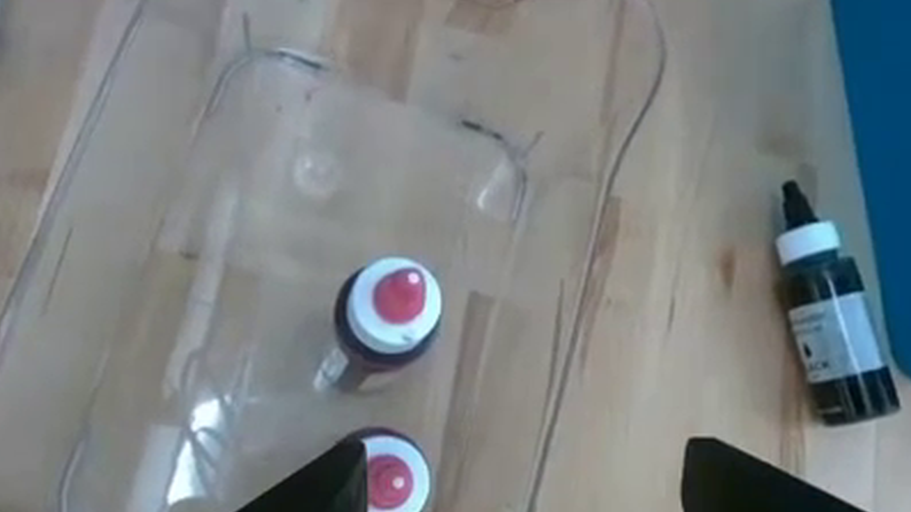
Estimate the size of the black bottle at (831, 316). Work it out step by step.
Real size ≈ 12.0 cm
Endpoints: (792, 181), (862, 422)
Apparent size = √((862 − 792)² + (422 − 181)²) = 251 px
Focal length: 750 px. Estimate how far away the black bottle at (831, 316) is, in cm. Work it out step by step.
Distance = focal length × real size / apparent size = 750 × 12.0 / 251 = 35.9 cm
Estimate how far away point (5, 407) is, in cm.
27.9
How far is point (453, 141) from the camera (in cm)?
34.4
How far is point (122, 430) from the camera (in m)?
0.288
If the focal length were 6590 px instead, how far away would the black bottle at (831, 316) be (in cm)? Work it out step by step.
Distance = focal length × real size / apparent size = 6590 × 12.0 / 251 = 315.1 cm
